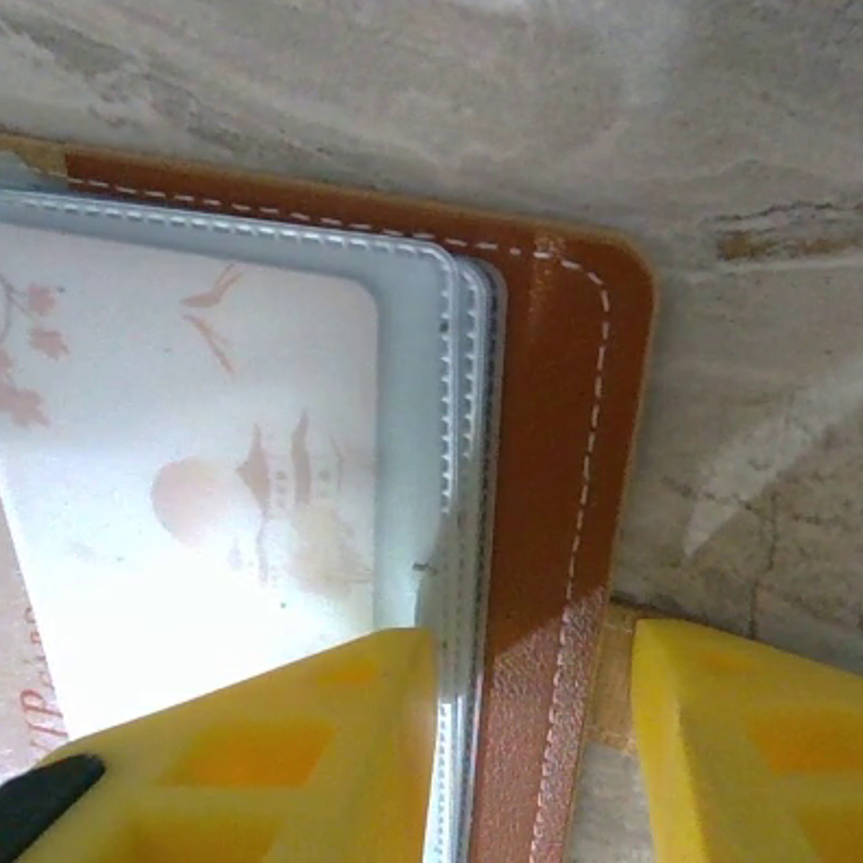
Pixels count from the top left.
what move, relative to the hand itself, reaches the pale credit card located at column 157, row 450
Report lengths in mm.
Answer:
left 39 mm, up 25 mm, forward 5 mm
